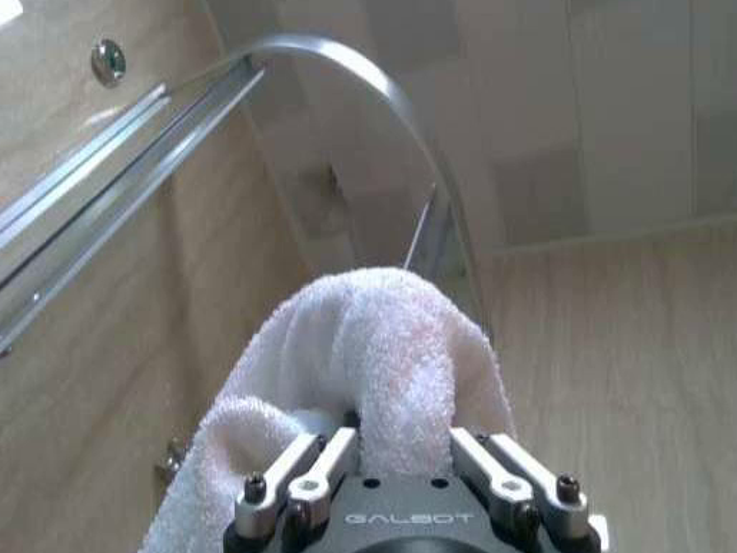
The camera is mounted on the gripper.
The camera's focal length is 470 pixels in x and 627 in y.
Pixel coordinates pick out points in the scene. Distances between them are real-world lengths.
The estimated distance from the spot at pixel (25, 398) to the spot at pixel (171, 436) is 0.41 m.
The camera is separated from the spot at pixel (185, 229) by 1.50 m.
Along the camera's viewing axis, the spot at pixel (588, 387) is 1.21 m out.
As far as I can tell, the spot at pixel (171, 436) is 1.39 m from the camera.
